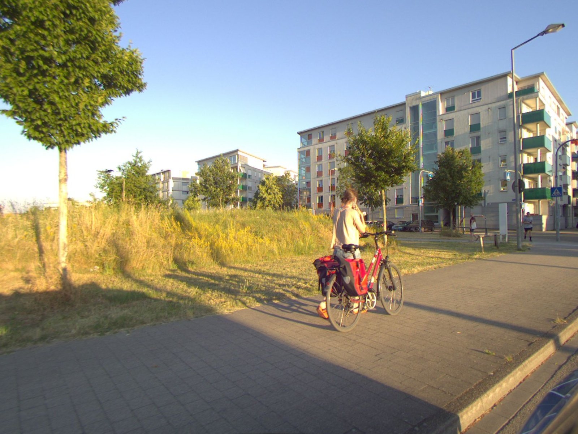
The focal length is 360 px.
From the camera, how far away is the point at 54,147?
17.0 ft

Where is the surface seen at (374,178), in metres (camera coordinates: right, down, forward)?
(3.43, -1.48, 14.62)

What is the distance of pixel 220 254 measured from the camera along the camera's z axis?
1074cm

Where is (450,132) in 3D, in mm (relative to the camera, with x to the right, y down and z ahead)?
(21500, -10891, 48873)

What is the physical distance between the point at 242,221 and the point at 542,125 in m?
41.7

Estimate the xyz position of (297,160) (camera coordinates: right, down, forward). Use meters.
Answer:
(1.67, -10.55, 69.95)

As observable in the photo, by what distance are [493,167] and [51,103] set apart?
1948 inches

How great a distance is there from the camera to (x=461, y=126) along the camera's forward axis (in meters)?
47.8

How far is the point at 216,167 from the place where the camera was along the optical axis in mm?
29406

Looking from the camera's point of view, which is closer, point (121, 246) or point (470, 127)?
point (121, 246)

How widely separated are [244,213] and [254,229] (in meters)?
2.34

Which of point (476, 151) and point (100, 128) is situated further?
point (476, 151)

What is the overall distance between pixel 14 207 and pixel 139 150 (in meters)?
26.0

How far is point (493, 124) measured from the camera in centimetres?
4504

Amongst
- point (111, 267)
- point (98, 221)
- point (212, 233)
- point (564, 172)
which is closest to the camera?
point (111, 267)

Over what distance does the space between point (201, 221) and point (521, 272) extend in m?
9.20

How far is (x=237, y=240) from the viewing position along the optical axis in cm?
1264

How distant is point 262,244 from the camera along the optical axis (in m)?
12.0

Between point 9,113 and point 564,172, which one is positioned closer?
point 9,113

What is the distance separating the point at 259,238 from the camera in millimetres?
11603

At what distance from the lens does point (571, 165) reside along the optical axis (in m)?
57.0

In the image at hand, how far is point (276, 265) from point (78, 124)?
624cm

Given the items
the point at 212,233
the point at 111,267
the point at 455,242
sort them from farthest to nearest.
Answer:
1. the point at 455,242
2. the point at 212,233
3. the point at 111,267
